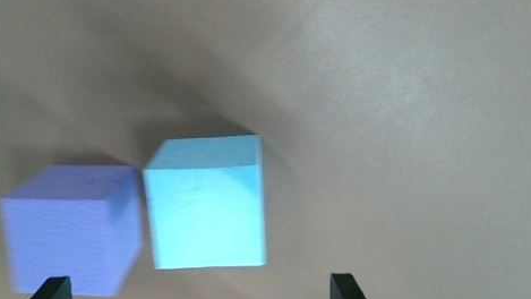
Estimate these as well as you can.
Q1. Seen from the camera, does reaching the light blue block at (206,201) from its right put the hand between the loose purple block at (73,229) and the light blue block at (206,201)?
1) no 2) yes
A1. 1

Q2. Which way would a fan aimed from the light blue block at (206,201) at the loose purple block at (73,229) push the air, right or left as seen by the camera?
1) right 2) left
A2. 2

